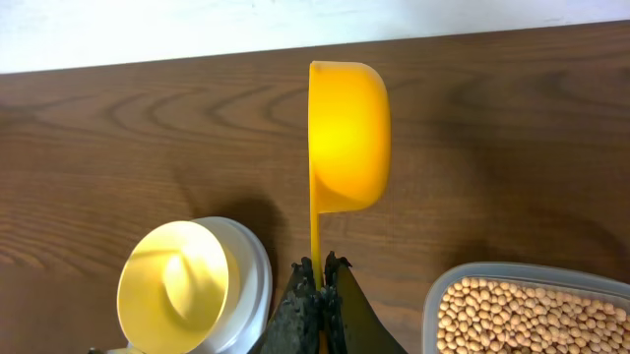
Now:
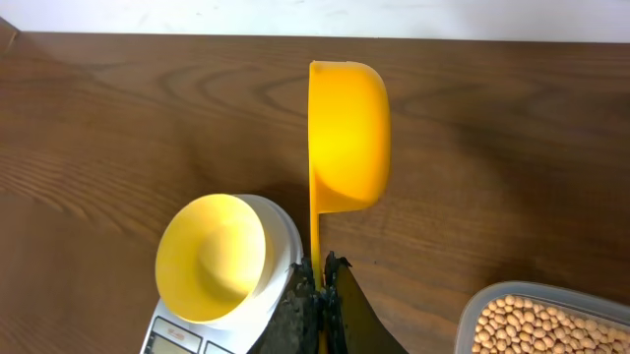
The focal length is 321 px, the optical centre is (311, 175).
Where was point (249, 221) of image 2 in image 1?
[210, 245]
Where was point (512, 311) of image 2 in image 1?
[469, 292]
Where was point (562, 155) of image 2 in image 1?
[500, 137]
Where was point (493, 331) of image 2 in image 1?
[455, 315]
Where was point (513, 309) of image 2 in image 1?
[470, 290]
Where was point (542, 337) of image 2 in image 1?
[499, 312]
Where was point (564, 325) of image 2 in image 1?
[517, 297]
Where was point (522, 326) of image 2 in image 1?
[480, 305]
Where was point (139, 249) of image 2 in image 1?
[102, 290]
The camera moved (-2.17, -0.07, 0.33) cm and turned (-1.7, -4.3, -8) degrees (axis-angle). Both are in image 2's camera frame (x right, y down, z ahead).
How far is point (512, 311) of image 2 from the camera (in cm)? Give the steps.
In image 1: (469, 292)
Lens distortion: small
With the camera's turn undone = (469, 292) rotated by (1.7, 4.3, 8) degrees = (480, 309)
Shift in x = 480 − 512 = -32 px
Pixels from centre = 480 − 311 = 169 px
Depth = (focal length × move right − pixels from centre × move ahead) / shift = (321 × (-2.17) − 169 × 0.33) / (-32) = (-696.57 − 55.77) / (-32) = -752.34 / (-32) = 23.5 cm
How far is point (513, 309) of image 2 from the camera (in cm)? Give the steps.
In image 1: (470, 290)
Lens distortion: small
With the camera's turn undone = (470, 290) rotated by (1.7, 4.3, 8) degrees = (481, 307)
Shift in x = 481 − 513 = -32 px
Pixels from centre = 481 − 311 = 170 px
Depth = (focal length × move right − pixels from centre × move ahead) / shift = (321 × (-2.17) − 170 × 0.33) / (-32) = (-696.57 − 56.1) / (-32) = -752.67 / (-32) = 23.5 cm
